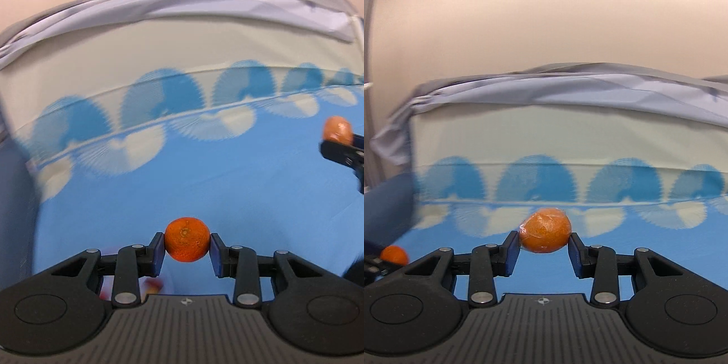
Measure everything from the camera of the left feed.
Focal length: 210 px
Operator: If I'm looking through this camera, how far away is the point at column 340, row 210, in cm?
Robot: 36 cm.
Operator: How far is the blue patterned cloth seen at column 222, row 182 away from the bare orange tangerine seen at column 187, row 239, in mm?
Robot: 356 mm.
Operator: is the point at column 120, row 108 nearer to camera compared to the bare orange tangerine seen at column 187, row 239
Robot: No.
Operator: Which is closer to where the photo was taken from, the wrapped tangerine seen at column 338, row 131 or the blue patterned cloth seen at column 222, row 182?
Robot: The wrapped tangerine.
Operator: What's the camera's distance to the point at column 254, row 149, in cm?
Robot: 53 cm.
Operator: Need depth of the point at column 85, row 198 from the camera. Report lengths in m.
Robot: 0.51 m.
